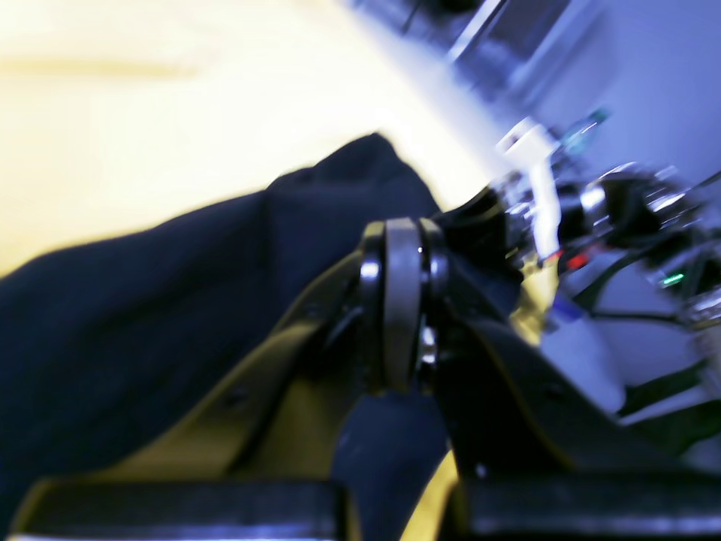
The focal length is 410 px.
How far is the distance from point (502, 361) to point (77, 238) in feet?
0.677

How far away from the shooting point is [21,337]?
0.525 feet

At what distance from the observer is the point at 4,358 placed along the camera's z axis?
0.154 metres

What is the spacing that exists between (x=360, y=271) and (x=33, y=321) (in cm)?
14.1

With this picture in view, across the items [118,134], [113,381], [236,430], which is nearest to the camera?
[236,430]

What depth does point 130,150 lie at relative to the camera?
246 mm

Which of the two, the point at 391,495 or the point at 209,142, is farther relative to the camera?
the point at 209,142

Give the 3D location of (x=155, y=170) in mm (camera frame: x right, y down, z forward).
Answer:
(-119, -59, 250)

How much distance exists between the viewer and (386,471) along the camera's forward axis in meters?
0.206

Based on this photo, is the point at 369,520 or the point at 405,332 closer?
the point at 405,332

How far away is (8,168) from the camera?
0.199m

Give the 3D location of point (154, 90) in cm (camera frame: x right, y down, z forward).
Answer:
(-13.6, -12.0, 28.4)

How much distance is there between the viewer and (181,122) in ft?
0.934

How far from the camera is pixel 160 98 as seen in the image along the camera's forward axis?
28.4cm

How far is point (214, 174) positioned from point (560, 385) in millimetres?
262

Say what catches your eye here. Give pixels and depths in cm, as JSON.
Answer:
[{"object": "dark cloth", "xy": [95, 338], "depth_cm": 17.5}]

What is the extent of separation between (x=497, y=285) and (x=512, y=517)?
382 mm

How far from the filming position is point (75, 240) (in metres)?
0.199
